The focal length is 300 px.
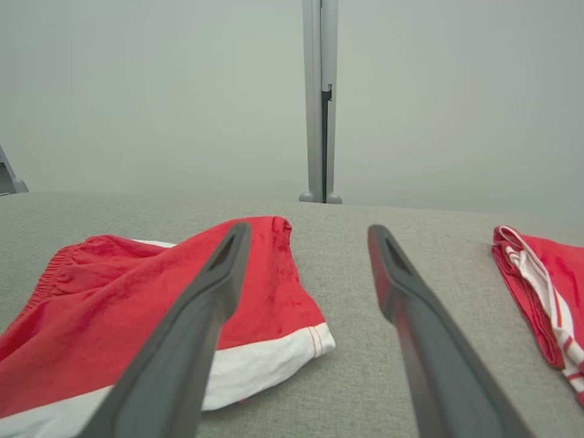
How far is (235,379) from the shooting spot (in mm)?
191

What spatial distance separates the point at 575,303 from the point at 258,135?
66.5cm

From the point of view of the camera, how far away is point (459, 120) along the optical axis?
612 millimetres

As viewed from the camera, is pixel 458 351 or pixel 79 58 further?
pixel 79 58

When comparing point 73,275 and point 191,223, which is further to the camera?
point 191,223

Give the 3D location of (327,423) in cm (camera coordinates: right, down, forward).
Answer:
(2.3, 13.2, 19.0)

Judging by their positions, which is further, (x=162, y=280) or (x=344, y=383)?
(x=162, y=280)

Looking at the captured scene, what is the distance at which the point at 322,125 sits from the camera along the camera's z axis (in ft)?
2.299

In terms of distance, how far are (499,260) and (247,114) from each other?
0.610 metres

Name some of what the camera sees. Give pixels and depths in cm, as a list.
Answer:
- garment (107, 311): 22.3 cm

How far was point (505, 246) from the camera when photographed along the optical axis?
0.298 m

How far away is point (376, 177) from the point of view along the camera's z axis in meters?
0.720

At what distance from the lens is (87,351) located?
8.14 inches

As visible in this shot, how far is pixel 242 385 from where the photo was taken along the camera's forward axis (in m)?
0.190

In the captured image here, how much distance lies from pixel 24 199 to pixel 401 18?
80.4cm

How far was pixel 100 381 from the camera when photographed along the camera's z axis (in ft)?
0.648

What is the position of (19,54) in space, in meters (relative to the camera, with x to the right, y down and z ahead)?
(-0.721, -0.436, 0.791)

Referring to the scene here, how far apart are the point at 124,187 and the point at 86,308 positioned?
79.6 centimetres
